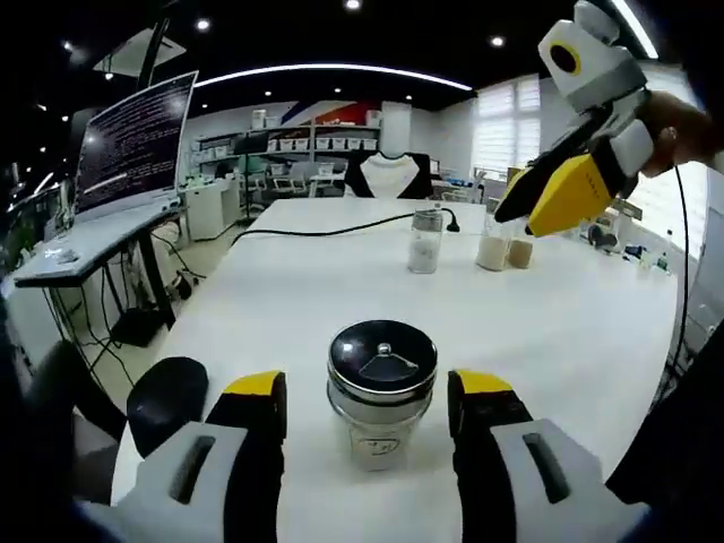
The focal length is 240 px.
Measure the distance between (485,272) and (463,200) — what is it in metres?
2.44

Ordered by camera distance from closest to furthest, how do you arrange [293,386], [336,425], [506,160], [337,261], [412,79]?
[336,425], [293,386], [337,261], [506,160], [412,79]

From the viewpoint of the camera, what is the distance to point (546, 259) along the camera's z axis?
1.513 feet

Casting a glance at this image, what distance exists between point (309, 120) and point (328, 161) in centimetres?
108.1

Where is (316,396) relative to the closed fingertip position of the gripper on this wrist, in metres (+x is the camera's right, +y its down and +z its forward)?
(-0.037, 0.044, 0.032)

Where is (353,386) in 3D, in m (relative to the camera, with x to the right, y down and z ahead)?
(-0.005, 0.039, 0.072)

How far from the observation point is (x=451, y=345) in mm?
213

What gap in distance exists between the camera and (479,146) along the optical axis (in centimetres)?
351.5

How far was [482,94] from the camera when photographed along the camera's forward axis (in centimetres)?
303.7

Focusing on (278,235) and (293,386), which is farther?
(278,235)

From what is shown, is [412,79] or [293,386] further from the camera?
[412,79]

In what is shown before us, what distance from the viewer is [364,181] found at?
1224 mm

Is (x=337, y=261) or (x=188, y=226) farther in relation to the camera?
(x=188, y=226)

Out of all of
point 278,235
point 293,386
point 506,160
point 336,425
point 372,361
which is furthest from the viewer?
point 506,160

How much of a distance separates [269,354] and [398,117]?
218.47 inches

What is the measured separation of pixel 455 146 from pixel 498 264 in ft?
16.00

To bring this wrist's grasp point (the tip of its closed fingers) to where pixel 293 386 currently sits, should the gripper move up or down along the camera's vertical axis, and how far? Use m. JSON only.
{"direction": "down", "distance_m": 0.040}

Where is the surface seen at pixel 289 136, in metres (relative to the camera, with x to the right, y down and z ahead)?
(-1.719, -2.820, 4.283)

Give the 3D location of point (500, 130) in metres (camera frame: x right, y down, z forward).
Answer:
(2.060, -2.186, 2.875)

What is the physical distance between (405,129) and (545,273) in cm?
523.4

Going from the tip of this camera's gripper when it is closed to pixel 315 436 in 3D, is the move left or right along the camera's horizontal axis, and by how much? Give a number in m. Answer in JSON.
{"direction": "left", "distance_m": 0.033}

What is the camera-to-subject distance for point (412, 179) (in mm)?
1192

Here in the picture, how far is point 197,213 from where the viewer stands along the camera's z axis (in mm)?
2528

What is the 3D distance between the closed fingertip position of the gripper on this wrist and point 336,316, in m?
0.13

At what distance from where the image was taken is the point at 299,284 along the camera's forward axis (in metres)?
0.31

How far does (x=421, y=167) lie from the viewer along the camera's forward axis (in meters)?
1.19

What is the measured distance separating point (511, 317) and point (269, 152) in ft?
17.28
